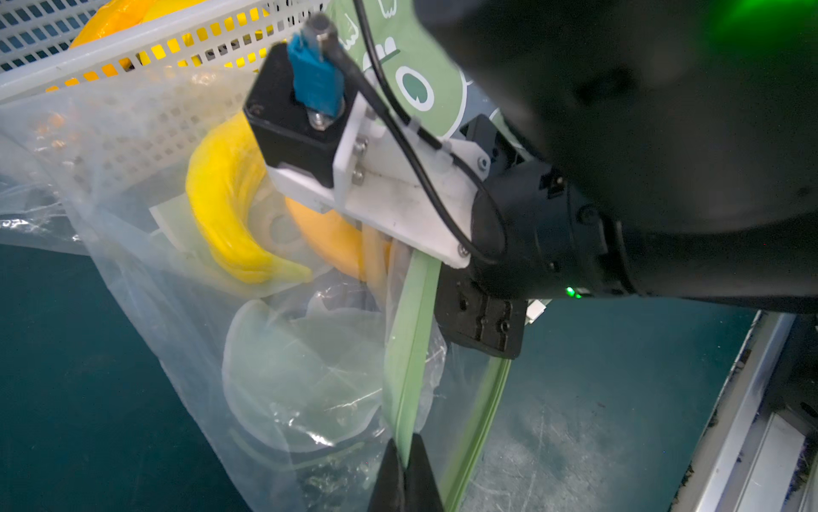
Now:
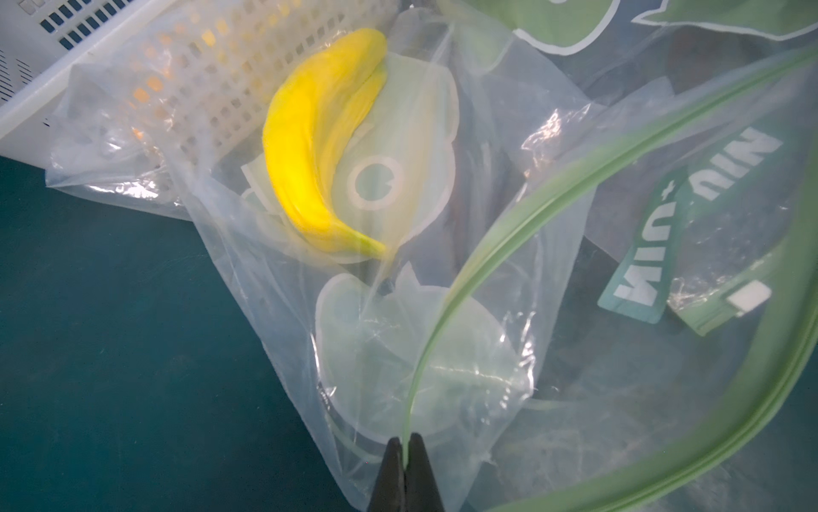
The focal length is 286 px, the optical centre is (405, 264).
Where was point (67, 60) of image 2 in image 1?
[27, 70]
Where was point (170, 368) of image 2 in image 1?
[85, 368]
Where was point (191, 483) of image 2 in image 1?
[107, 478]
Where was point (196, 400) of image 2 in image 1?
[116, 396]
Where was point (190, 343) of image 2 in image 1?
[111, 342]
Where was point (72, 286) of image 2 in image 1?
out of view
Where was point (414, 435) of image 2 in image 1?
on the gripper
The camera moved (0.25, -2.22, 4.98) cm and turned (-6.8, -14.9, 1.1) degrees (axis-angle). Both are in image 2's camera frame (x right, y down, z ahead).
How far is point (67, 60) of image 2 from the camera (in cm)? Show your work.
Same point in image 1: (27, 70)
Lens distortion: small, but non-square pixels can throw off triangulation
Depth by eye ≈ 13.5 cm
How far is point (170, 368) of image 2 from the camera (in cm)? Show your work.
Same point in image 1: (85, 368)
Lens distortion: small
Corrected for the turn = (85, 368) rotated by (6.8, 14.9, -1.1) degrees = (225, 318)
Shift in x = 225 − 170 = 55 px
Pixels from centre = 225 − 405 = -180 px
Depth = (focal length × move right − pixels from centre × move ahead) ÷ shift = (286 × 0.25 − (-180) × 4.98) ÷ 55 = (71.5 − (-896.4)) ÷ 55 = 967.9 ÷ 55 = 17.6 cm
